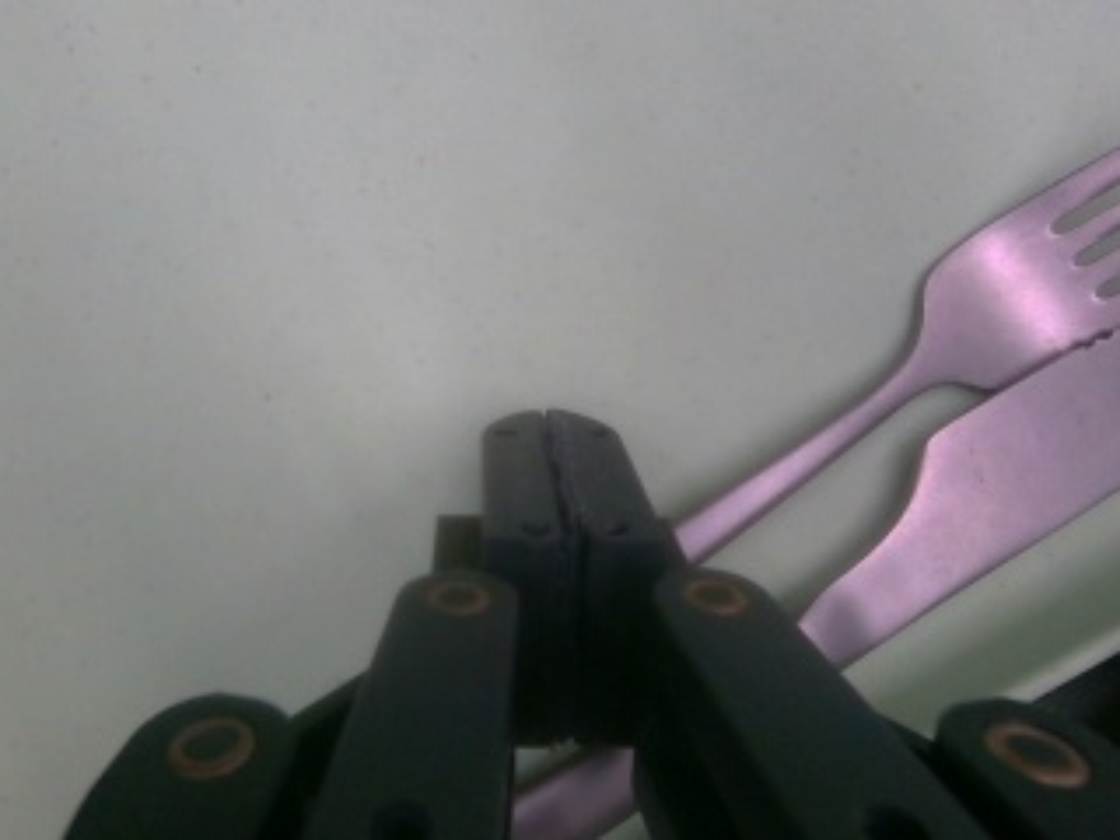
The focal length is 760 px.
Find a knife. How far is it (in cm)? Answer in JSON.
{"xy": [1100, 414], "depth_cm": 11.2}
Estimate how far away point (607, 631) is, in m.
0.075
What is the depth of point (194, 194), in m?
0.114
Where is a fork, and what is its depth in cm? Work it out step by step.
Pixel: (1020, 299)
Endpoints: (925, 280), (986, 390)
Apparent size = sqrt((986 - 925)^2 + (390 - 280)^2) = 126 px
Real size ≈ 1.9 cm
Depth = focal length * real size / apparent size = 760 * 1.9 / 126 = 11.5 cm
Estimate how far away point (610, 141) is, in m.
0.116
